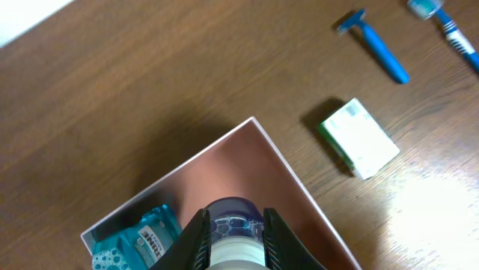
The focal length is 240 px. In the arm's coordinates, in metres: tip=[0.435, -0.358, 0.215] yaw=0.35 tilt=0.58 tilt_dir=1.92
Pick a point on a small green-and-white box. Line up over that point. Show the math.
Small green-and-white box: pixel (360, 141)
Going straight down, the gripper lands at: (239, 183)
Offset right in the picture ≈ 0.144 m
Offset up in the picture ≈ 0.053 m
Picture right, in the arm's axes = (cos(yaw), sin(yaw)) = (cos(0.35), sin(0.35)) = (0.939, 0.343)
Picture up, in the arm's axes = (-sin(yaw), cos(yaw)) = (-0.343, 0.939)
Move = offset right × picture right + offset up × picture up = 0.144 × (0.939, 0.343) + 0.053 × (-0.343, 0.939) = (0.117, 0.099) m
Goal = tip + move = (0.435, -0.358) + (0.117, 0.099) = (0.552, -0.259) m
Distance to move = √(0.117² + 0.099²) = 0.153 m
Lined up to begin with (within 0.02 m)? 0.153 ≥ 0.02, so no
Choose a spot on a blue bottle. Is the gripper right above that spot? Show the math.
Blue bottle: pixel (133, 248)
Going straight down, the gripper lands at: (239, 183)
Offset right in the picture ≈ -0.082 m
Offset up in the picture ≈ -0.043 m
Picture right, in the arm's axes = (cos(yaw), sin(yaw)) = (cos(0.35), sin(0.35)) = (0.939, 0.343)
Picture up, in the arm's axes = (-sin(yaw), cos(yaw)) = (-0.343, 0.939)
Move = offset right × picture right + offset up × picture up = -0.082 × (0.939, 0.343) + (-0.043) × (-0.343, 0.939) = (-0.062, -0.069) m
Goal = tip + move = (0.435, -0.358) + (-0.062, -0.069) = (0.373, -0.427) m
Distance to move = √((-0.062)² + (-0.069)²) = 0.093 m
Lined up (within 0.02 m)? 0.093 ≥ 0.02, so no
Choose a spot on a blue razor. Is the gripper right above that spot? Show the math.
Blue razor: pixel (391, 64)
Going straight down, the gripper lands at: (239, 183)
Offset right in the picture ≈ 0.198 m
Offset up in the picture ≈ 0.154 m
Picture right, in the arm's axes = (cos(yaw), sin(yaw)) = (cos(0.35), sin(0.35)) = (0.939, 0.343)
Picture up, in the arm's axes = (-sin(yaw), cos(yaw)) = (-0.343, 0.939)
Move = offset right × picture right + offset up × picture up = 0.198 × (0.939, 0.343) + 0.154 × (-0.343, 0.939) = (0.133, 0.213) m
Goal = tip + move = (0.435, -0.358) + (0.133, 0.213) = (0.568, -0.145) m
Distance to move = √(0.133² + 0.213²) = 0.251 m
Lined up (within 0.02 m)? 0.251 ≥ 0.02, so no
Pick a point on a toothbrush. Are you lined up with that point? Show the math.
Toothbrush: pixel (454, 37)
Going straight down, the gripper lands at: (239, 183)
Offset right in the picture ≈ 0.284 m
Offset up in the picture ≈ 0.194 m
Picture right, in the arm's axes = (cos(yaw), sin(yaw)) = (cos(0.35), sin(0.35)) = (0.939, 0.343)
Picture up, in the arm's axes = (-sin(yaw), cos(yaw)) = (-0.343, 0.939)
Move = offset right × picture right + offset up × picture up = 0.284 × (0.939, 0.343) + 0.194 × (-0.343, 0.939) = (0.200, 0.280) m
Goal = tip + move = (0.435, -0.358) + (0.200, 0.280) = (0.635, -0.078) m
Distance to move = √(0.200² + 0.280²) = 0.344 m
Lined up (within 0.02 m)? 0.344 ≥ 0.02, so no
